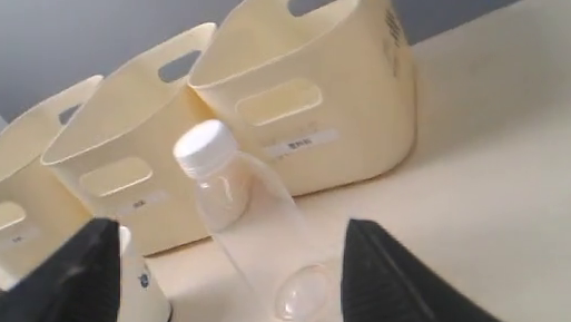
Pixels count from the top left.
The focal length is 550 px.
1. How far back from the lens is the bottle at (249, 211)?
0.359 m.
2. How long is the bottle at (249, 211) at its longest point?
0.165 m.
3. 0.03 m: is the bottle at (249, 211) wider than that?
Yes.
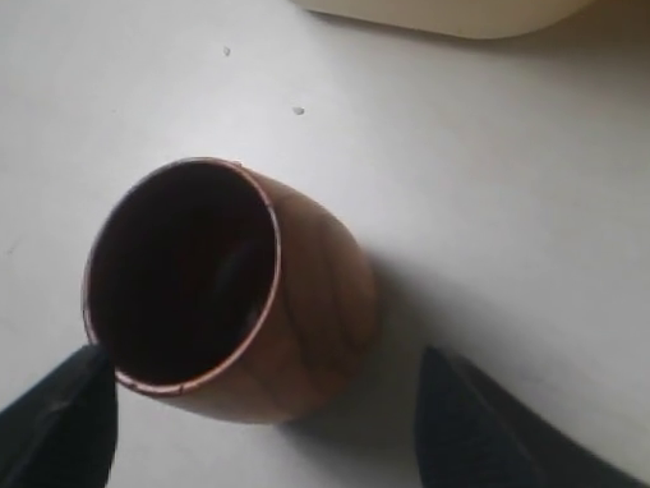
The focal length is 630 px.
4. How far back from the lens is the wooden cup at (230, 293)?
0.235 m.
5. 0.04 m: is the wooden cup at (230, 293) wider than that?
Yes.
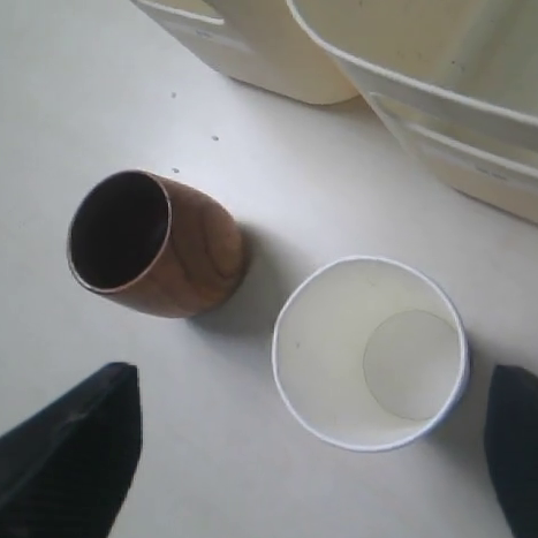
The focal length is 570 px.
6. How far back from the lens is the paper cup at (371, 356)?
0.296 m.
